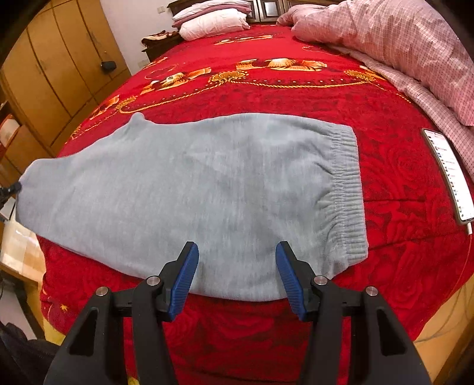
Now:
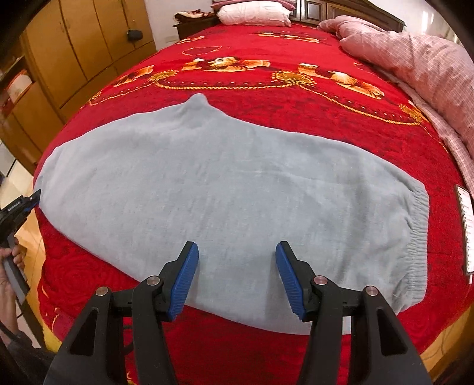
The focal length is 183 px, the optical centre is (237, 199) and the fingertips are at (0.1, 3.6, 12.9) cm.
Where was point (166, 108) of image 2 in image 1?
[117, 130]
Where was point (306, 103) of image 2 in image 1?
[230, 95]
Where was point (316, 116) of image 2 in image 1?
[236, 102]
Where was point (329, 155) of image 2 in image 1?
[228, 128]
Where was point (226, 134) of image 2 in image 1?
[153, 137]
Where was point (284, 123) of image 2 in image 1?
[205, 116]
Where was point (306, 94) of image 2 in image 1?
[234, 87]
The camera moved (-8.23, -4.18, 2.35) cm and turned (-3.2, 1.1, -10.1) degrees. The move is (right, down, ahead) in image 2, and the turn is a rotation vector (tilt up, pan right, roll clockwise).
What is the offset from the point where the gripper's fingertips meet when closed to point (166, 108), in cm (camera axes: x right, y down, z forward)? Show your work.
In image 1: (117, 130)
Lens distortion: too large to triangulate
Depth by eye ≈ 19.9 cm
Right of the camera ≈ -9.0 cm
Down from the camera ≈ -11.5 cm
Offset = (right, down, depth) − fingertips = (-9.0, -11.5, 19.9) − (0.1, 3.6, 12.9) = (-9.1, -15.1, 7.0) cm
Between the fingers? no
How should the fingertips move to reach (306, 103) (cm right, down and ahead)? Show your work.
In image 1: (230, 95)
Lens distortion: too large to triangulate
Depth by eye ≈ 22.2 cm
Right of the camera ≈ 9.8 cm
Down from the camera ≈ -13.6 cm
Offset = (right, down, depth) − fingertips = (9.8, -13.6, 22.2) − (0.1, 3.6, 12.9) = (9.7, -17.2, 9.3) cm
Between the fingers? no
